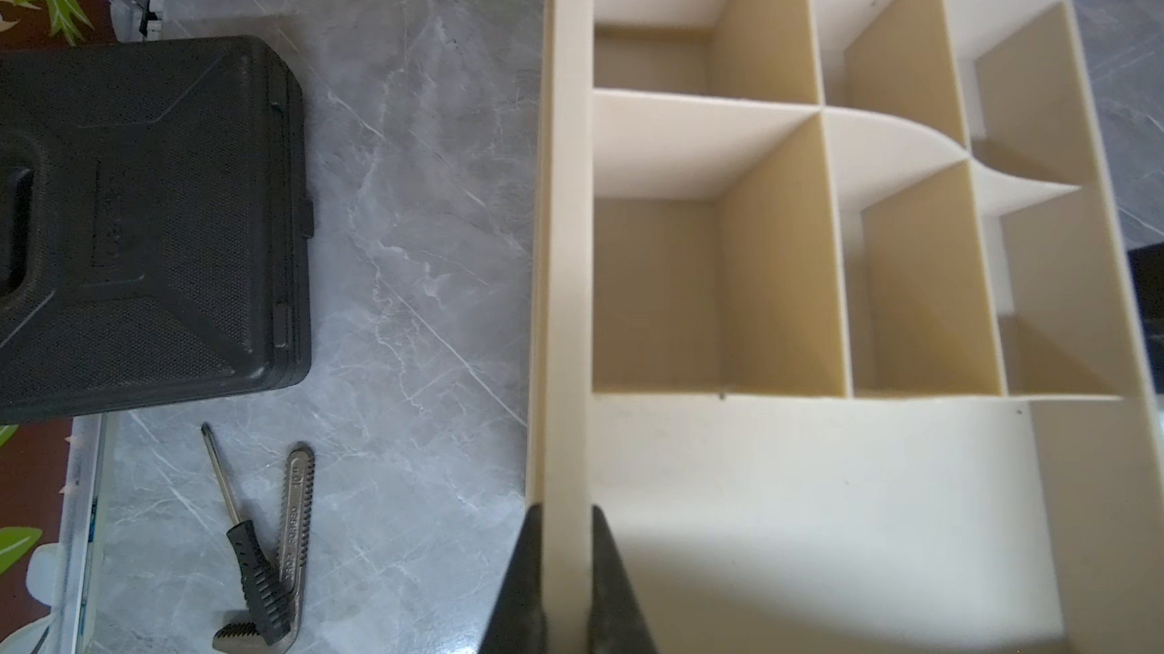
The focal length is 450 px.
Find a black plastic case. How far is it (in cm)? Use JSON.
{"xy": [144, 144], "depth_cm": 29.7}
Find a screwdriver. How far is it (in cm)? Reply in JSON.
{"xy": [261, 583], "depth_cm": 29.6}
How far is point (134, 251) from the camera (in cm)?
28.4
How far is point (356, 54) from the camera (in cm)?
38.8
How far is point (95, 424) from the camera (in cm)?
32.6
